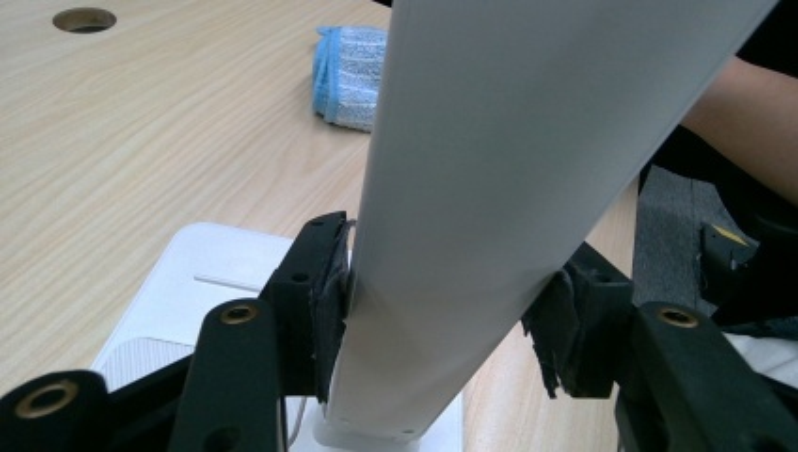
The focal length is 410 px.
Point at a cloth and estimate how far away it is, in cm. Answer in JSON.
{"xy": [349, 76], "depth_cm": 31.7}
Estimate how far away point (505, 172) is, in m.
0.063
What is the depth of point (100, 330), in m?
0.205
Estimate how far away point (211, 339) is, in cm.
6.3
